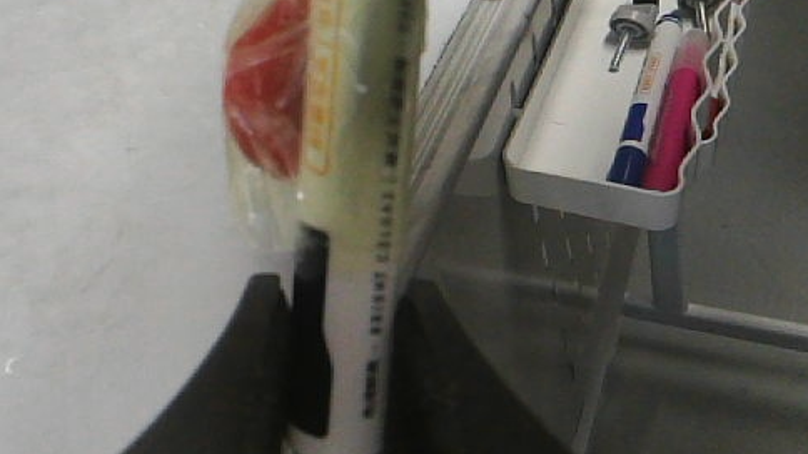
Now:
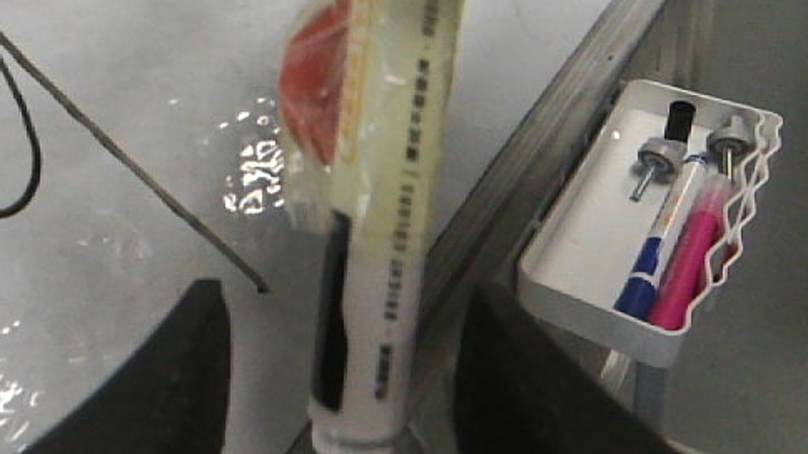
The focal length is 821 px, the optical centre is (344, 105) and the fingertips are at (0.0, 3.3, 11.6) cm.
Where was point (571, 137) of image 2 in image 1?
[517, 22]
